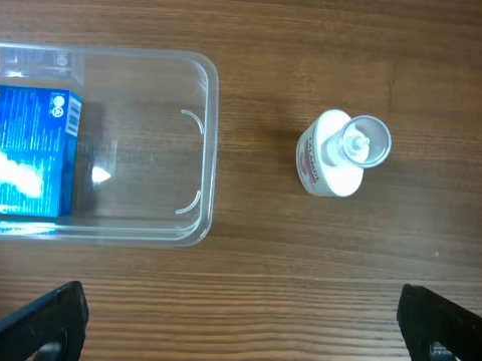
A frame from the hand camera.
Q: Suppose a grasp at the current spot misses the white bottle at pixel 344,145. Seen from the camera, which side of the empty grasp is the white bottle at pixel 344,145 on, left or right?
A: right
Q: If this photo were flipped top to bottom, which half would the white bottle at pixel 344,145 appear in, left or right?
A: right
